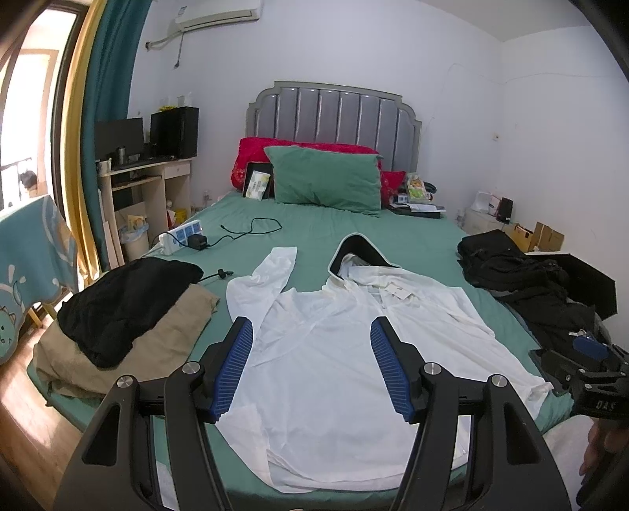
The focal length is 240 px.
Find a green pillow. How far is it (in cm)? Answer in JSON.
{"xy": [306, 176], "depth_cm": 132.8}
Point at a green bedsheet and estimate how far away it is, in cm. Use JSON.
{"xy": [422, 245], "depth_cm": 95.2}
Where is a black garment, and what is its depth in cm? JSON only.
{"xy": [123, 306], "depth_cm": 33.9}
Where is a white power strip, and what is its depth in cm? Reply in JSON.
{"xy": [193, 228], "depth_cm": 79.0}
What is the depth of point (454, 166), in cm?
192.4
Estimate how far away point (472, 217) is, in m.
2.001
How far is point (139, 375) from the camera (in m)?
0.249
